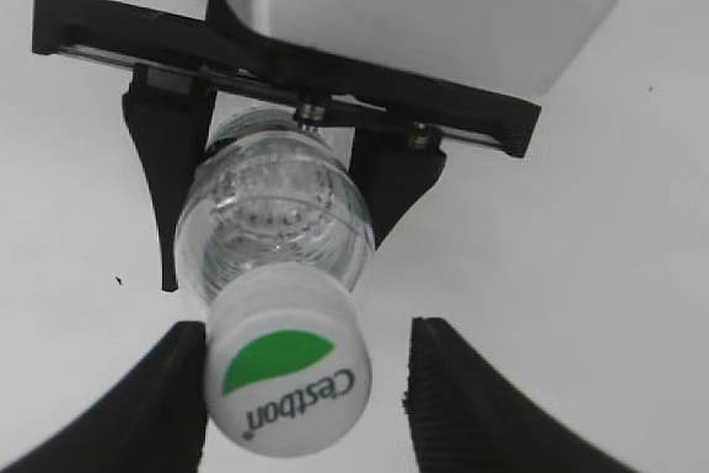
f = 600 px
Q: in the tool frame, how should the end effector translate to align with the bottle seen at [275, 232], in cm? Answer in JSON. Positive means left and up.
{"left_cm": 1, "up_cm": 1}

tcp to the bottle along the approach axis, how far
[cm] Answer in JSON.
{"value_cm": 4}

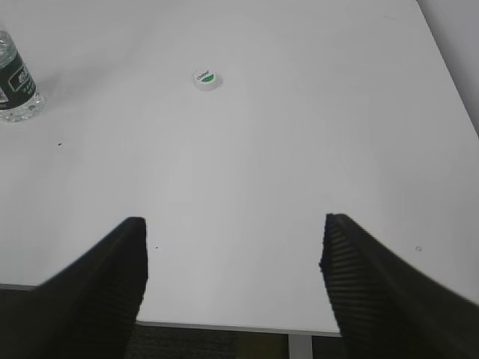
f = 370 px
tcp to the white cap along the approach axis, how far
[cm] Answer in JSON.
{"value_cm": 40}

